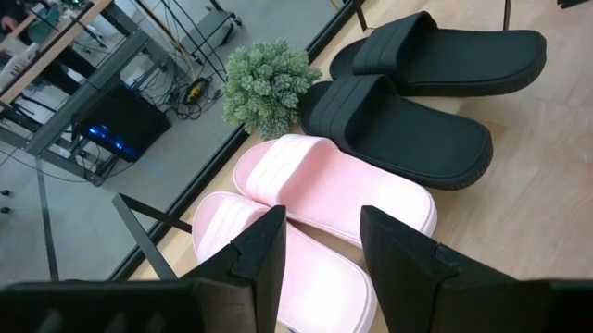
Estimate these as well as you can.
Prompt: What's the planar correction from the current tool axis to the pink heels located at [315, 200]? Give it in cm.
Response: Shift 0.7 centimetres right and 8.7 centimetres down.

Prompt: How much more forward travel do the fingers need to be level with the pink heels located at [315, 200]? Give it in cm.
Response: The pink heels located at [315, 200]: 19.8 centimetres.

